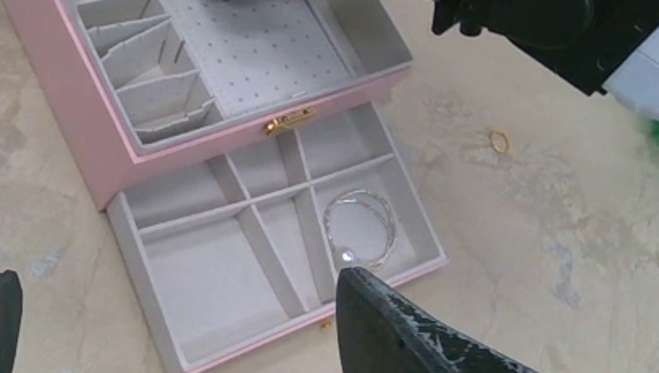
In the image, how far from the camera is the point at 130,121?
386mm

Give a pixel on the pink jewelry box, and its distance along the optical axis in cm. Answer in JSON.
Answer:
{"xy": [58, 63], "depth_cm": 39.4}

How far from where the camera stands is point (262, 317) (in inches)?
17.64

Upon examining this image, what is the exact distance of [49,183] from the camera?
1.341 ft

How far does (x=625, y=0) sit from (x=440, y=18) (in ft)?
0.259

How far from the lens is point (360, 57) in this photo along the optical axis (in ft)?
1.626

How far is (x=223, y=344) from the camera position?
0.427 meters

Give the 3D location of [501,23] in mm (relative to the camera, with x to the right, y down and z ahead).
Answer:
(70, -69, 305)

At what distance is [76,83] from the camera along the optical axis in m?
0.382

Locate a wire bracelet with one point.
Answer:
[359, 223]

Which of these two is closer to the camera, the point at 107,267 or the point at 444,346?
the point at 444,346

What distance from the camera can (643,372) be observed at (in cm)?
62.6

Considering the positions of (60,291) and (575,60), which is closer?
(575,60)

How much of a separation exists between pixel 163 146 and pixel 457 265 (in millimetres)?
282

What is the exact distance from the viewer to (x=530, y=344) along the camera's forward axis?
57.1 centimetres

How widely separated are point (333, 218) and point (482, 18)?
228 mm

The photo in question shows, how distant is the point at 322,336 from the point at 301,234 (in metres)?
0.070

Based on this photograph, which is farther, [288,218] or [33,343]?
[288,218]

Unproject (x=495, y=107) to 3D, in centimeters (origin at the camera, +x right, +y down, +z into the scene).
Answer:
(14.6, -7.2, 66.0)
